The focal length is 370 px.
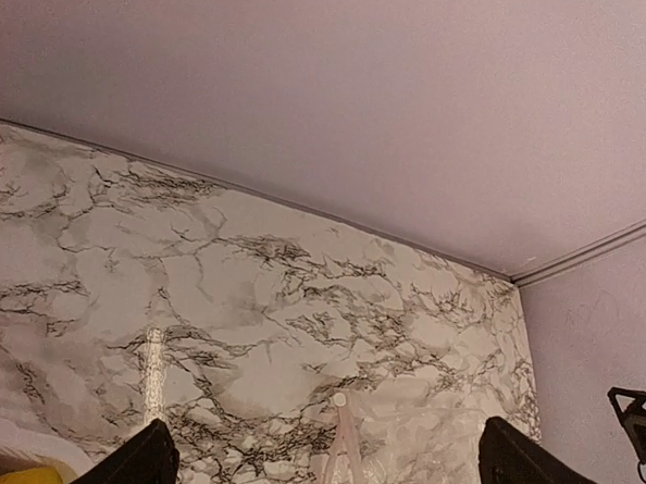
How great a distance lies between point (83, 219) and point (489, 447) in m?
0.382

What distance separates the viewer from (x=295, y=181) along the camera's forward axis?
1.555ft

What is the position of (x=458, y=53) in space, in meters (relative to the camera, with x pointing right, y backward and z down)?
(0.130, -0.308, -0.183)

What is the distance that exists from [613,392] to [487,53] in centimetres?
52.7

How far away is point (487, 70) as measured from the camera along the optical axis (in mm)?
324

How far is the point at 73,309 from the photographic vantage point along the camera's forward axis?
0.282m

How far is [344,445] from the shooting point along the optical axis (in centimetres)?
39.6

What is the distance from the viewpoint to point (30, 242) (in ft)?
0.904

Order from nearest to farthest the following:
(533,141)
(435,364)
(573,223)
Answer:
(533,141), (435,364), (573,223)

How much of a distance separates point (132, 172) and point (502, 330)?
77.2cm

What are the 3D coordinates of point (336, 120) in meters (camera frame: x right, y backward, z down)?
(0.015, -0.384, -0.132)

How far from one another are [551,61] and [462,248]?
449 mm

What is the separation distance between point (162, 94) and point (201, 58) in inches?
2.38

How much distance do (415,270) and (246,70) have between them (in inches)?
17.03

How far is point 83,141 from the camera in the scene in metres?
0.348

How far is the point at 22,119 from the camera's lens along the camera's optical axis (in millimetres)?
303

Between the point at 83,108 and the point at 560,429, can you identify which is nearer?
the point at 83,108

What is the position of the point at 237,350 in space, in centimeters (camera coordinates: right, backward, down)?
(-9.0, -37.0, 11.5)

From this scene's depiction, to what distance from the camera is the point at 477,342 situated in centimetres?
65.5

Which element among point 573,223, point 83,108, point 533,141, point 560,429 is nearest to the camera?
point 83,108

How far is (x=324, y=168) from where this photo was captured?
17.90 inches

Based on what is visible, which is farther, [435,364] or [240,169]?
[435,364]

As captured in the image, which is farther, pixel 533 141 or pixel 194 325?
pixel 533 141
